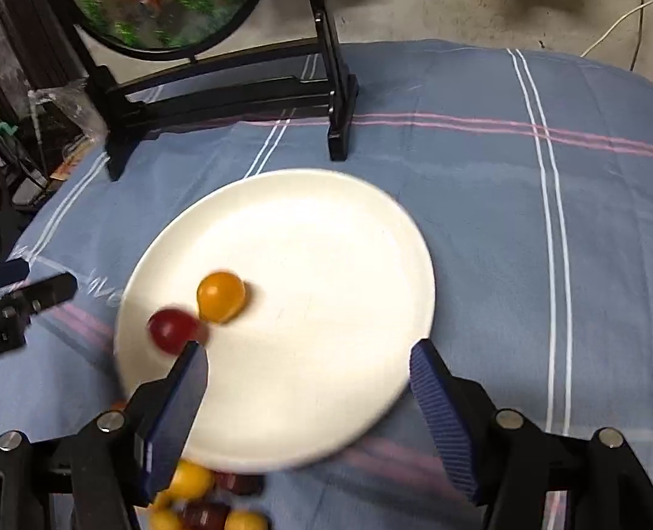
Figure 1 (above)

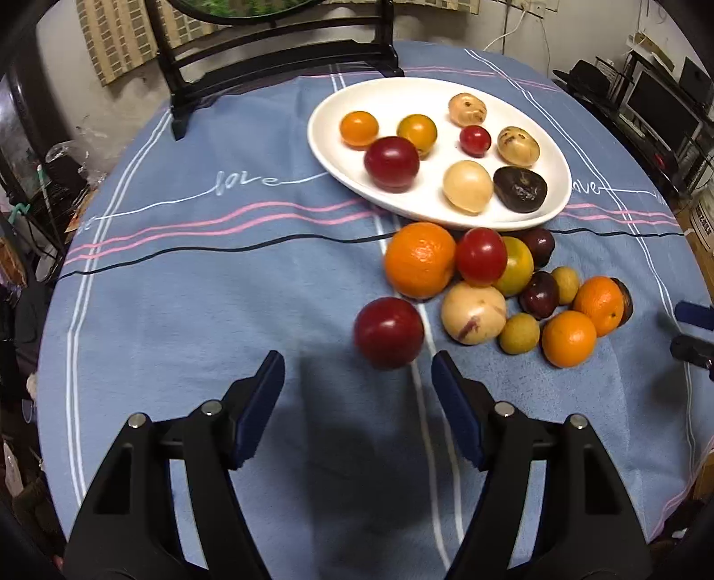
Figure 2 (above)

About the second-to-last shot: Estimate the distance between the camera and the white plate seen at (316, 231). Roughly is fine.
About 32 centimetres.
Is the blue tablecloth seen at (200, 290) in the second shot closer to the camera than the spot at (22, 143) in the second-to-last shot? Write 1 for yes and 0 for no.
1
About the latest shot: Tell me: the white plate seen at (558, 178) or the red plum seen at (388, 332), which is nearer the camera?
The red plum.
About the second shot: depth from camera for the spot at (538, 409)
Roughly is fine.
About 13 centimetres.
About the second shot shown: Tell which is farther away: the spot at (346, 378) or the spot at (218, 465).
The spot at (346, 378).
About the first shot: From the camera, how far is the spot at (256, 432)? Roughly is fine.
About 23 centimetres.
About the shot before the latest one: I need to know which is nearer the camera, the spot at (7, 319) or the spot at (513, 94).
The spot at (7, 319).
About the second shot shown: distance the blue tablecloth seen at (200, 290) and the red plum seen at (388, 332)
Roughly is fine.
About 13 centimetres.
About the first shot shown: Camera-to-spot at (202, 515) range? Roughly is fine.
About 20 centimetres.
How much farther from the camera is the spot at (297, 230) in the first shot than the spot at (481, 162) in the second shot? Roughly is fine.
10 centimetres.
